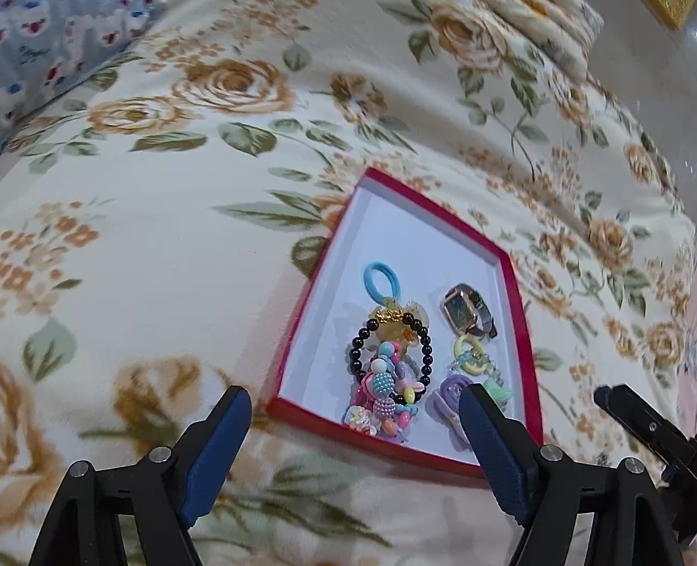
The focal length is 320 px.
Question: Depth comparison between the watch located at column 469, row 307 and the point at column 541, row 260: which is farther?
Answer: The point at column 541, row 260 is further away.

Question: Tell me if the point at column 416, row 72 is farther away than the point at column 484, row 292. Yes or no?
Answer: yes

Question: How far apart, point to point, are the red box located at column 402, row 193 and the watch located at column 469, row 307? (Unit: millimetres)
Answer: My estimate is 164 millimeters.

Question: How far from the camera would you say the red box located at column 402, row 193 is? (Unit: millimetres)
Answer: Around 361 millimeters.

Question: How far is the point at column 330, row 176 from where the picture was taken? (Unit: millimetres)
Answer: It's about 371 millimeters away.

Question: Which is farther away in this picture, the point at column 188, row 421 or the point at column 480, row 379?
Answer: The point at column 480, row 379, by depth.

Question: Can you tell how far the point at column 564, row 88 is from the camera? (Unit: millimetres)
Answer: Looks like 455 millimeters.

